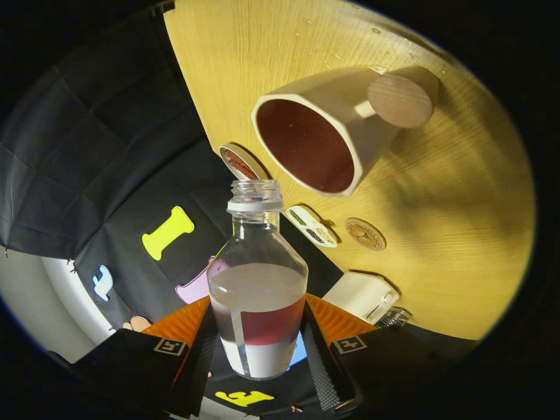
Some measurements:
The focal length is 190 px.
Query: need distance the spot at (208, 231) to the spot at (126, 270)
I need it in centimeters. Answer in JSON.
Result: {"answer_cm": 55.5}
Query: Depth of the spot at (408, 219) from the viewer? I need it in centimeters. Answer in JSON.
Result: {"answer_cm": 24.2}
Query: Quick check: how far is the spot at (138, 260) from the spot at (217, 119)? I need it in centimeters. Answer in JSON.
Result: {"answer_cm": 83.5}
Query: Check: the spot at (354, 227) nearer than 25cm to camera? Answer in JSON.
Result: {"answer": false}
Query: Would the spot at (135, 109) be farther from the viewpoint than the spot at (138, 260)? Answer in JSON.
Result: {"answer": false}
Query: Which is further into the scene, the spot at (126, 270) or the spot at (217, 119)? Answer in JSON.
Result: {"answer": "spot at (126, 270)"}
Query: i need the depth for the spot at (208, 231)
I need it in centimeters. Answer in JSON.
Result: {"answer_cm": 78.8}
